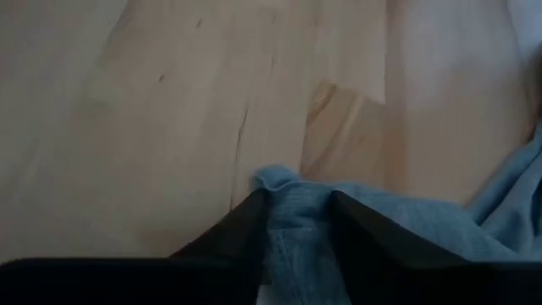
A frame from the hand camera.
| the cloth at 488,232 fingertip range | 0.106 m. |
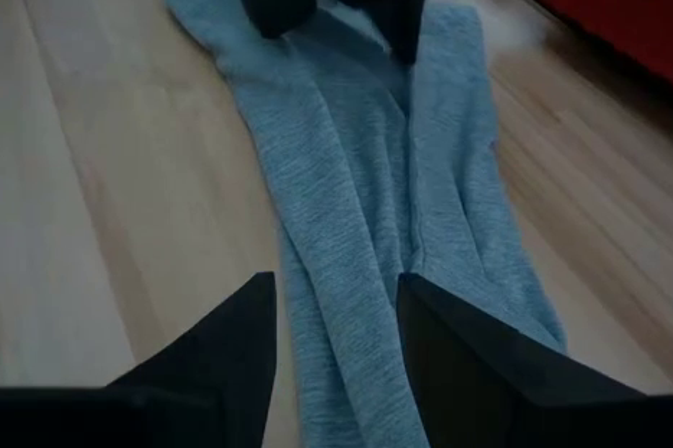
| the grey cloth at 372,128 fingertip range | 0.212 m. |
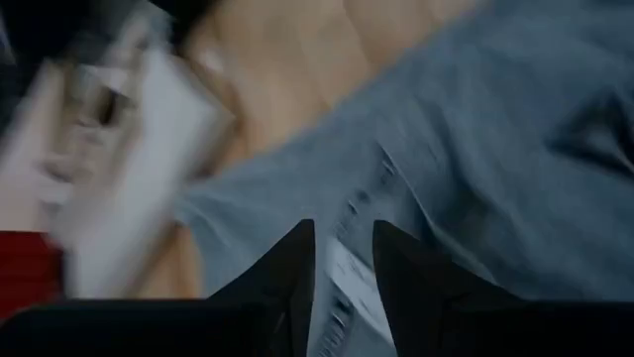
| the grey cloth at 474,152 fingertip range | 0.099 m. |
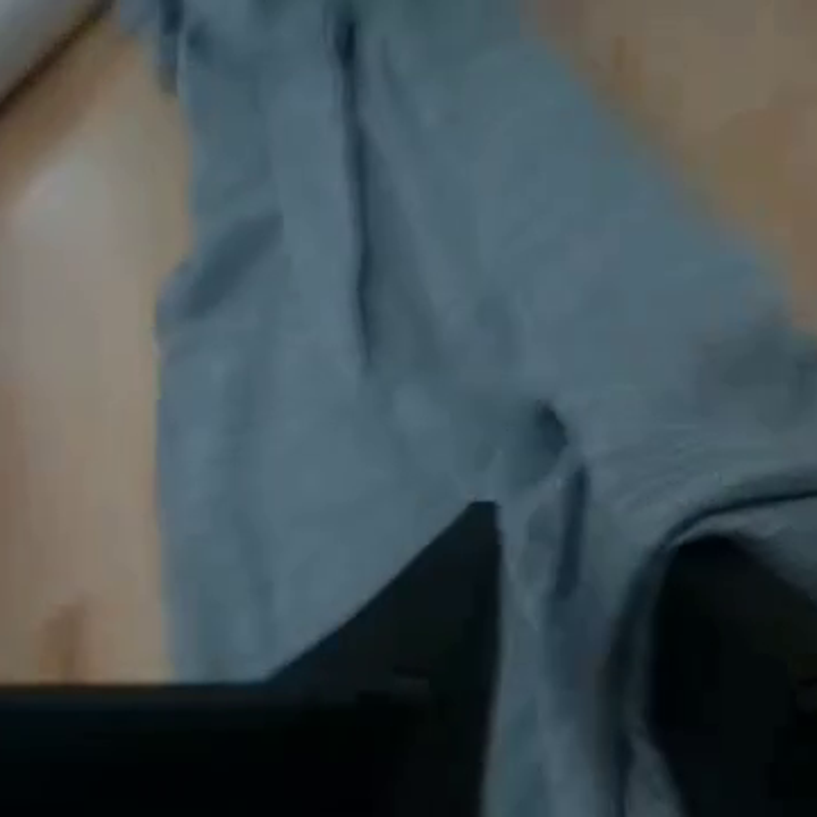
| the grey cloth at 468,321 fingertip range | 0.127 m. |
